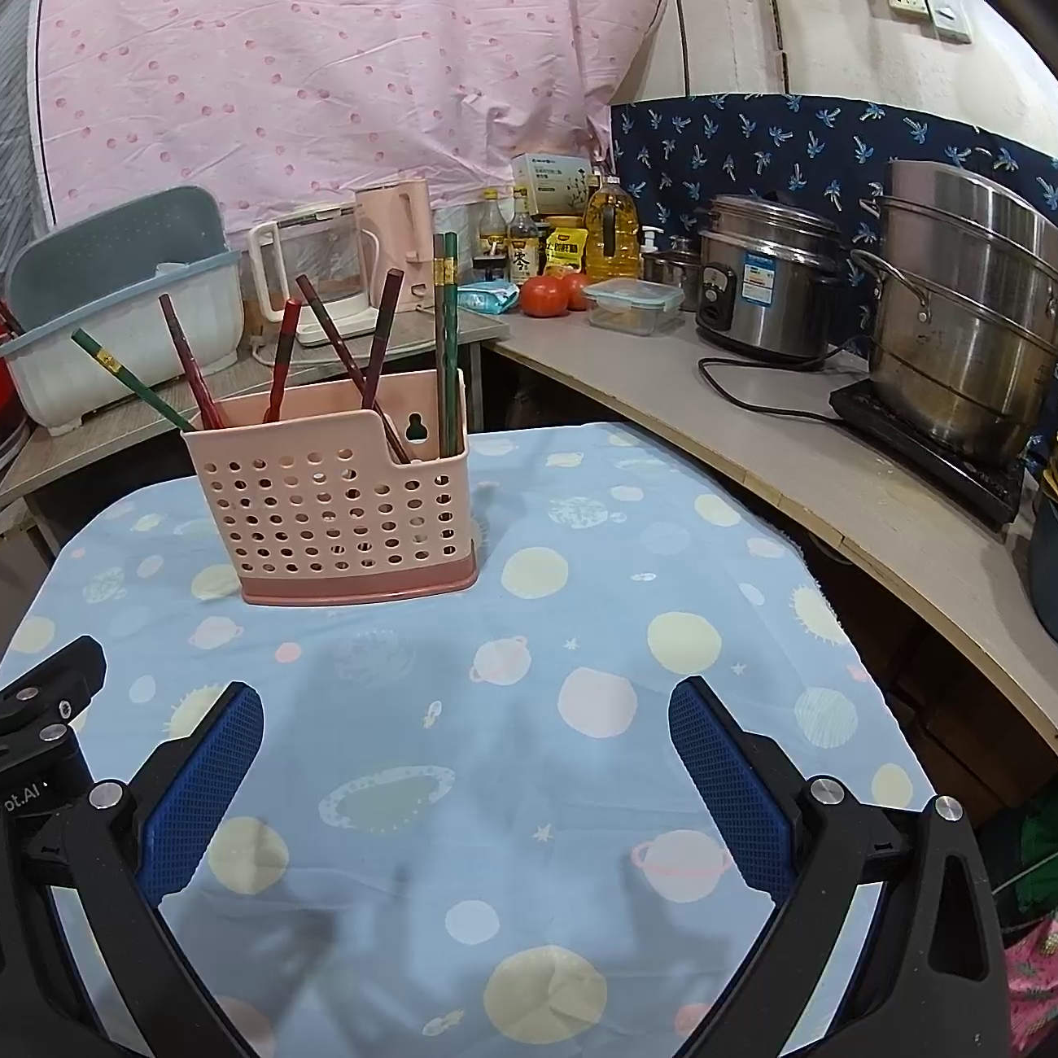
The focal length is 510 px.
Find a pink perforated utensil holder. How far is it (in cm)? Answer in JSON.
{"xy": [321, 519], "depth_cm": 32.4}
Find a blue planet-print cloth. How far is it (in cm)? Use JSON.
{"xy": [465, 846], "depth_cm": 22.2}
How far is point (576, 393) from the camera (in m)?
0.63
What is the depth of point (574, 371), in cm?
62.4
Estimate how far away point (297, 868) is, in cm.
21.1
